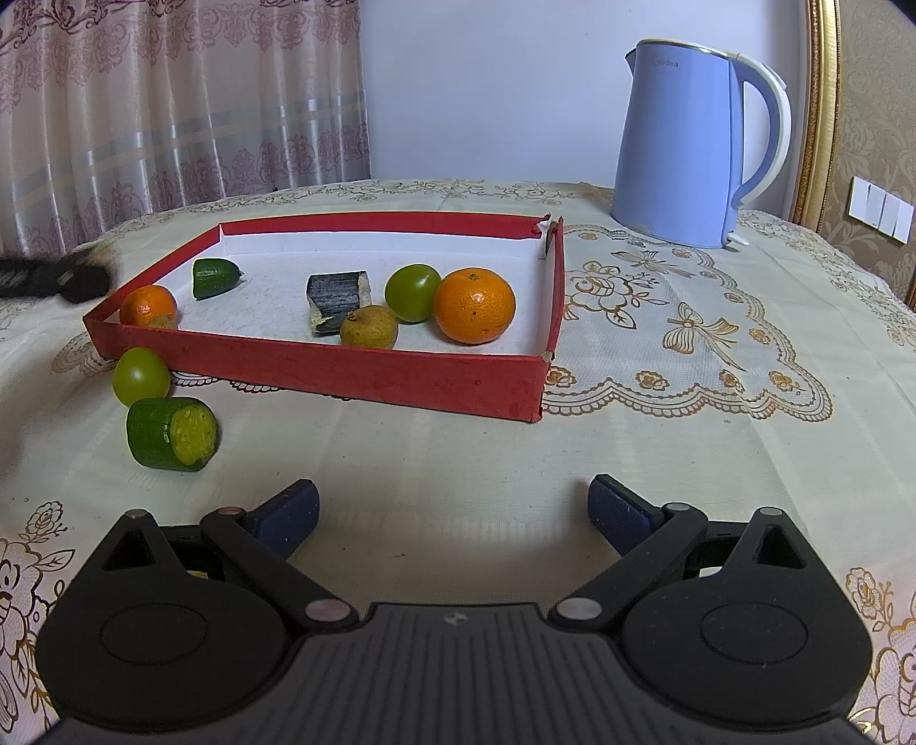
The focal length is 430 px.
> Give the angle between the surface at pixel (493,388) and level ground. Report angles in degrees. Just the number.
87
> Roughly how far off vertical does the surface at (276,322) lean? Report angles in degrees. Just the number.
89
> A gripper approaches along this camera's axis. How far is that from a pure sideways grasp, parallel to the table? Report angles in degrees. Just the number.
37
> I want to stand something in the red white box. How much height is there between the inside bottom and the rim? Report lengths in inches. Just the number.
1.2
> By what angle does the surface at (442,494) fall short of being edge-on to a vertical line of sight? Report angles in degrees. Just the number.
90
